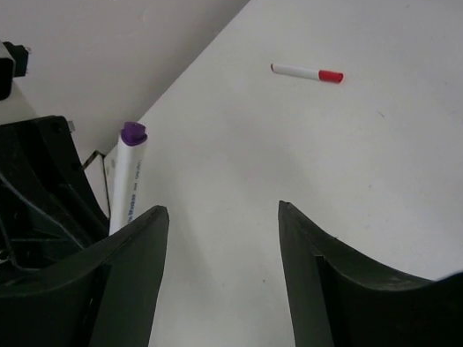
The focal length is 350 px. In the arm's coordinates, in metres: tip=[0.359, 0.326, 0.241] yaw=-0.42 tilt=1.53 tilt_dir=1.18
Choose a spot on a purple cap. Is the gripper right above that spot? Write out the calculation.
Purple cap: pixel (132, 134)
Going straight down, the gripper lands at: (379, 311)
Offset right in the picture ≈ -0.029 m
Offset up in the picture ≈ 0.035 m
Picture right, in the arm's axes = (cos(yaw), sin(yaw)) = (cos(-0.42), sin(-0.42)) = (0.913, -0.408)
Picture up, in the arm's axes = (-sin(yaw), cos(yaw)) = (0.408, 0.913)
Move = offset right × picture right + offset up × picture up = -0.029 × (0.913, -0.408) + 0.035 × (0.408, 0.913) = (-0.012, 0.044) m
Goal = tip + move = (0.359, 0.326) + (-0.012, 0.044) = (0.347, 0.370) m
Length of the move = √((-0.012)² + 0.044²) = 0.046 m
Lined up (within 0.02 m)? 0.046 ≥ 0.02, so no
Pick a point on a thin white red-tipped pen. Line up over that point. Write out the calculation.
Thin white red-tipped pen: pixel (301, 72)
Going straight down, the gripper lands at: (379, 311)
Offset right in the picture ≈ -0.022 m
Offset up in the picture ≈ 0.302 m
Picture right, in the arm's axes = (cos(yaw), sin(yaw)) = (cos(-0.42), sin(-0.42)) = (0.913, -0.408)
Picture up, in the arm's axes = (-sin(yaw), cos(yaw)) = (0.408, 0.913)
Move = offset right × picture right + offset up × picture up = -0.022 × (0.913, -0.408) + 0.302 × (0.408, 0.913) = (0.103, 0.285) m
Goal = tip + move = (0.359, 0.326) + (0.103, 0.285) = (0.462, 0.611) m
Length of the move = √(0.103² + 0.285²) = 0.303 m
Lined up to begin with (within 0.02 m)? 0.303 ≥ 0.02, so no
